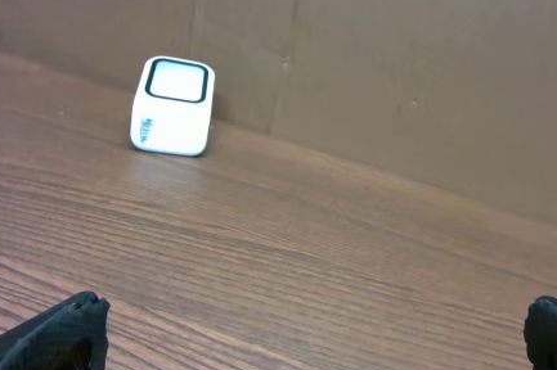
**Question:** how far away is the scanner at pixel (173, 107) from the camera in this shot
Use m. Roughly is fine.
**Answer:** 0.50

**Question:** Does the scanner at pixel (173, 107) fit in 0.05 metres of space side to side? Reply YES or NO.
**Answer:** NO

